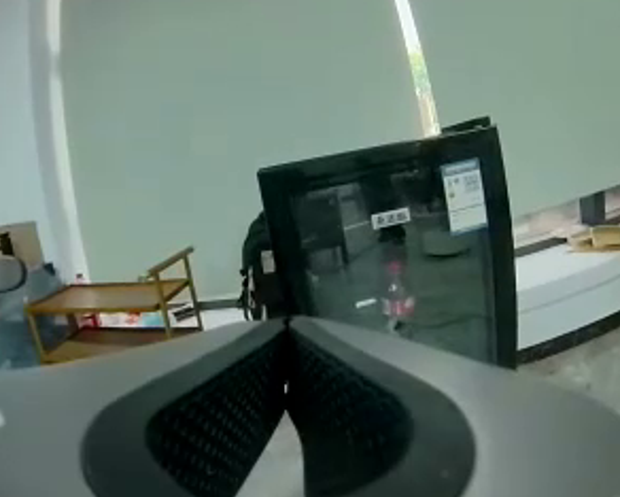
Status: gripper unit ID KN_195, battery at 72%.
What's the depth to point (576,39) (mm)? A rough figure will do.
991 mm
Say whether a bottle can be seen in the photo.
Yes, a bottle with a red label can be seen through or reflected in the dark glass panel.
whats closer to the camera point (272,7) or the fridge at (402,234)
The fridge at (402,234)
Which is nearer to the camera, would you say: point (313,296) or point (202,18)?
Point (313,296)
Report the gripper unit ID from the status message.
The gripper unit ID is KN_195.
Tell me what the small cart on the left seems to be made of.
It seems to be made of wood.
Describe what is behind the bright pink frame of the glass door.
The frame of the glass door is black, not pink, and a large pale grey-green blind or panel is behind it.
